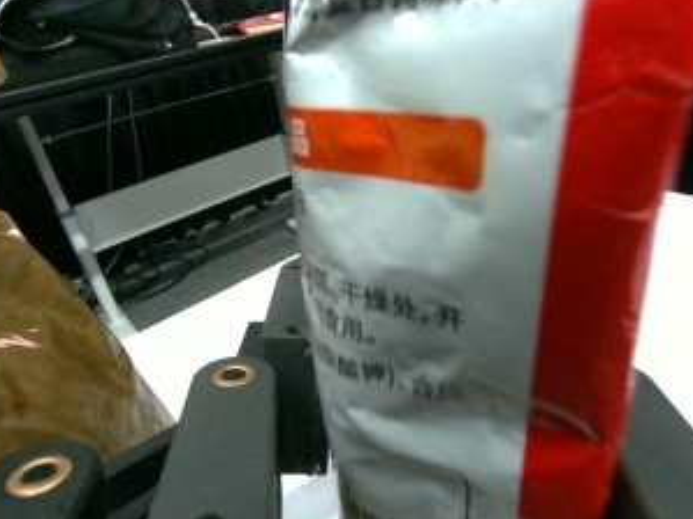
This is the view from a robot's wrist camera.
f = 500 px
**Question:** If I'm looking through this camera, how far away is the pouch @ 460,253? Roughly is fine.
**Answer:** The pouch @ 460,253 sits about 2 inches away.

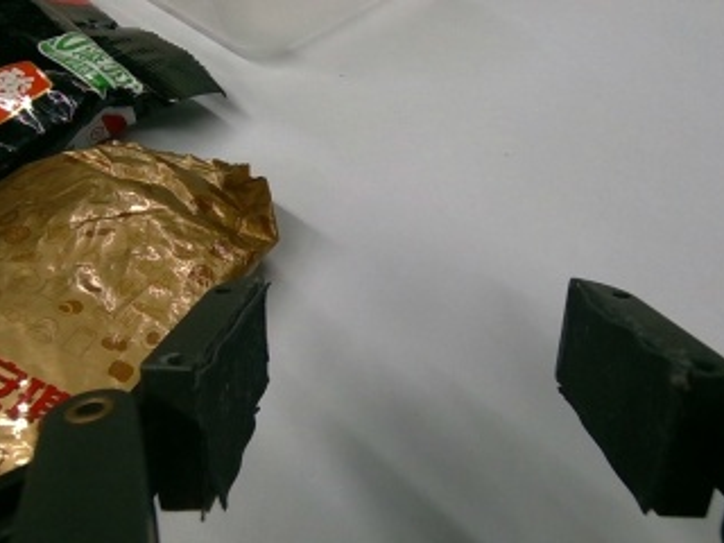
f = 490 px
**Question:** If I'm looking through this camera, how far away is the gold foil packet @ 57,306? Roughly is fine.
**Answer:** The gold foil packet @ 57,306 sits about 5 inches away.

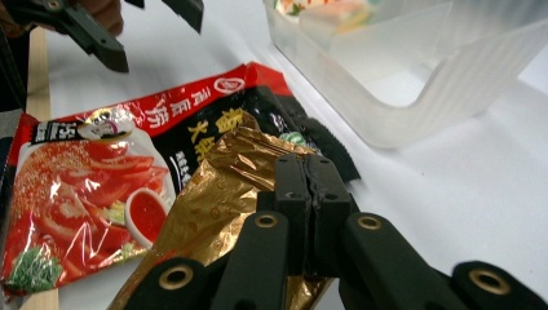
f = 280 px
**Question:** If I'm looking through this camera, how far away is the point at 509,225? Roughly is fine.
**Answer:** The point at 509,225 sits about 7 inches away.

